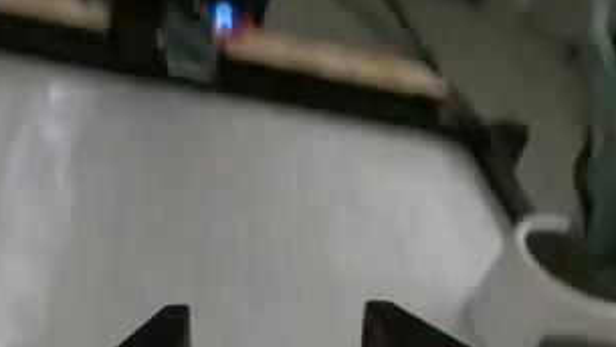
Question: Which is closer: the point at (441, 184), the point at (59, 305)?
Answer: The point at (59, 305).

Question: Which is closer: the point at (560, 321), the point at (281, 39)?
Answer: The point at (560, 321).

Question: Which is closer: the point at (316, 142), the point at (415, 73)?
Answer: The point at (316, 142).

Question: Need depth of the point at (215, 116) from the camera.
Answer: 626 millimetres.

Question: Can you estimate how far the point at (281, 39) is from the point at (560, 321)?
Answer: 488 millimetres.

